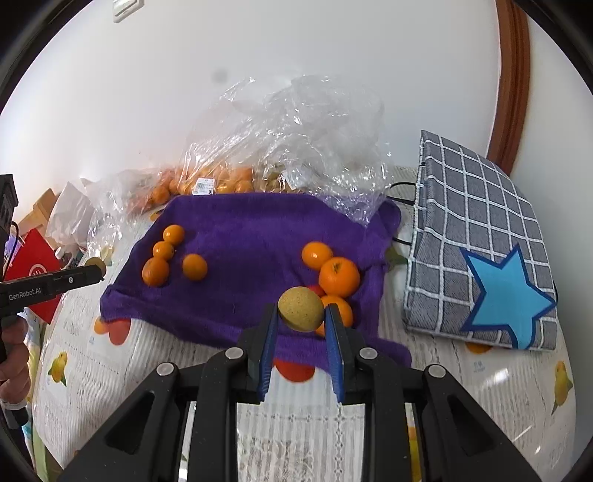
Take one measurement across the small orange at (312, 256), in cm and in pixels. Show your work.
Actual span ≈ 3.2 cm
Opposite edges: (305, 264), (326, 244)
Span in the image = sqrt((326 - 305)^2 + (264 - 244)^2) = 29 px
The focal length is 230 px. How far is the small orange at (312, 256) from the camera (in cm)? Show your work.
Depth = focal length * actual span / span in the image = 230 * 3.2 / 29 = 25.4 cm
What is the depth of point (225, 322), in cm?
22.7
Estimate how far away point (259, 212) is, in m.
0.333
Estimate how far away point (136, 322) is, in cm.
23.6
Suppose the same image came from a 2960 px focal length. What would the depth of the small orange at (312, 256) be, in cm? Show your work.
Depth = focal length * actual span / span in the image = 2960 * 3.2 / 29 = 326.6 cm
